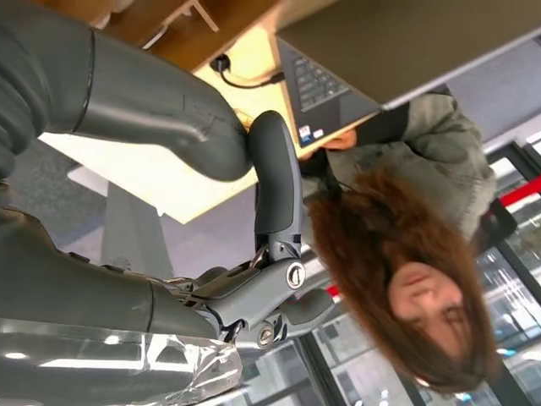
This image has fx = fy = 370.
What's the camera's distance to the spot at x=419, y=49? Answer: About 0.258 meters from the camera.
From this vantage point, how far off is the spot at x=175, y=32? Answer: I'd estimate 0.264 meters.
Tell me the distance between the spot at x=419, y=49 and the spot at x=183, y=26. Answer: approx 0.169 meters
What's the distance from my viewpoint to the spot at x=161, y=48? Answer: Approximately 0.265 meters.
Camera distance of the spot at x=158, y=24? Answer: The camera is 0.230 meters from the spot at x=158, y=24.
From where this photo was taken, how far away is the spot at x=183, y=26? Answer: About 0.262 meters.
